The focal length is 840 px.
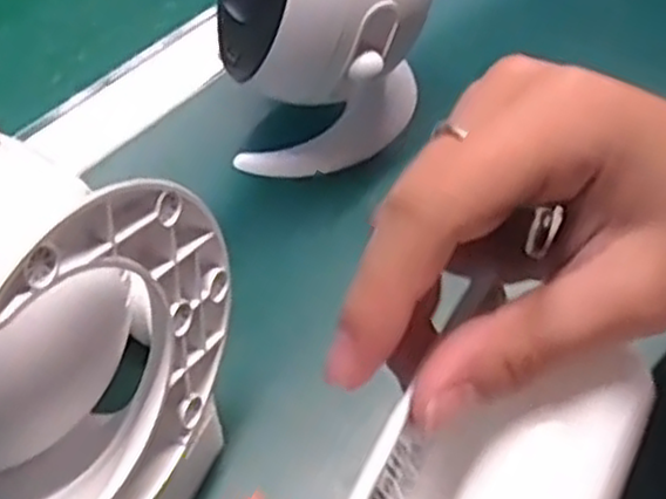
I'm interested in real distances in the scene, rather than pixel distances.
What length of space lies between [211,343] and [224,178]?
0.478 ft

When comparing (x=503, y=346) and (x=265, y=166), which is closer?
(x=503, y=346)

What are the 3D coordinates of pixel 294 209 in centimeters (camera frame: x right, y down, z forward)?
(-2.0, -2.1, 43.5)

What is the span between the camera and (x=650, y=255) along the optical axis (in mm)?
190

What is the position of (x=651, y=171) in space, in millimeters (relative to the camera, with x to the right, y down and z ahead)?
(70, -17, 188)

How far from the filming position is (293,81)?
0.38 m

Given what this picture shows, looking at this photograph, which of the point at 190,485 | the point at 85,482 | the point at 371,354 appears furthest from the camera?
the point at 190,485

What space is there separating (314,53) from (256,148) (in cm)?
7.6

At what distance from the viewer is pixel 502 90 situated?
19.7 cm

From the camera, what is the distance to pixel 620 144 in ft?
0.60

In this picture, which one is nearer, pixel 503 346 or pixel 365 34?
pixel 503 346

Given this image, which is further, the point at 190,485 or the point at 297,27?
the point at 297,27

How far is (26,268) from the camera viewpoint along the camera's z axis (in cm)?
21.1

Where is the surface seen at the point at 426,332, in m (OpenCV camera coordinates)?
(0.022, 0.020, 0.205)

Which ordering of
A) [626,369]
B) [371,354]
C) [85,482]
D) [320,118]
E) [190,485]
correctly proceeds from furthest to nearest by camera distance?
[320,118], [190,485], [85,482], [626,369], [371,354]

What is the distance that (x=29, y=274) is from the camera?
0.21 meters

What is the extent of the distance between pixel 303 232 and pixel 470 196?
26.3 centimetres

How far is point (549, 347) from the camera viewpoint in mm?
188

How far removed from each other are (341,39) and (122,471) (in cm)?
20.5

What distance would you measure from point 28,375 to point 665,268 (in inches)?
7.15

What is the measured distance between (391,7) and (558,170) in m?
0.20

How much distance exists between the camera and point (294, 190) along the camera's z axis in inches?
17.12

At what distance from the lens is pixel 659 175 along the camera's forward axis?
190mm
